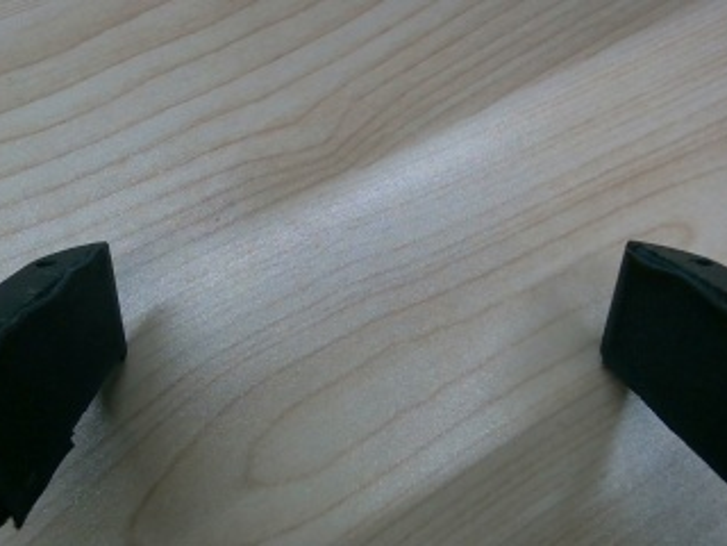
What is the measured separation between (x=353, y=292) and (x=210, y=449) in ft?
0.136

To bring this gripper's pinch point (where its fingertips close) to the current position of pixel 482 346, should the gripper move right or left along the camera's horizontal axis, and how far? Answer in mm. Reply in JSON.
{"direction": "right", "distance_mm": 22}

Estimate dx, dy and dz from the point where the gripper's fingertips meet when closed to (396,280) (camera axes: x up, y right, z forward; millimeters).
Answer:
(0, 5, -6)

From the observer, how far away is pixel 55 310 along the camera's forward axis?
2.60 inches

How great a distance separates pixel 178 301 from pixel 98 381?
27 millimetres

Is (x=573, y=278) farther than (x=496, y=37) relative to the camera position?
No

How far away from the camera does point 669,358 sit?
7.8 centimetres

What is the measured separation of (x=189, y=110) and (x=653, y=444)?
0.124 metres

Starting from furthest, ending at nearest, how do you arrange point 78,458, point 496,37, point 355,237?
point 496,37
point 355,237
point 78,458

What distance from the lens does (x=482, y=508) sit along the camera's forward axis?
3.58 inches

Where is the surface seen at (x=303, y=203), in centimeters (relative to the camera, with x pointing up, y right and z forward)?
(1.6, -1.4, 11.1)

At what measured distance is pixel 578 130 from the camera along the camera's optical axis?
125 mm

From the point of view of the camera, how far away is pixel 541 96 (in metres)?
0.128

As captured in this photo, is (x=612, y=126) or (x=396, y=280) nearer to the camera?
(x=396, y=280)

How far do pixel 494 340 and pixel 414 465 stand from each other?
30 mm

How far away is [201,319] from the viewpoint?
0.099 metres

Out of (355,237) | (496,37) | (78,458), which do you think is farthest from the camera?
(496,37)

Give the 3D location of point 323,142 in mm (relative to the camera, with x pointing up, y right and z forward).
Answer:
(31, -10, 117)

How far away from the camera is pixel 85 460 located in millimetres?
87

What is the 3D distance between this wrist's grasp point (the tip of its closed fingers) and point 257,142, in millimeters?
43

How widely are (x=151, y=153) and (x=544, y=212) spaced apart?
0.302ft

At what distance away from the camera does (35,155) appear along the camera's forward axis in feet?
0.360

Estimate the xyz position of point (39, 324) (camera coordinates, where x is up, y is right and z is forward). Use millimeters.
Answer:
(-7, -43, 63)

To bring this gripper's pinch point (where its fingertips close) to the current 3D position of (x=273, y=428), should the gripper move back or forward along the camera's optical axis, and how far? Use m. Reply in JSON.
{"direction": "back", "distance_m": 0.019}

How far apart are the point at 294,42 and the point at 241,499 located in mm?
110

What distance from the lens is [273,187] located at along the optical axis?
0.367 feet

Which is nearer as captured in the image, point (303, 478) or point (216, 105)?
point (303, 478)
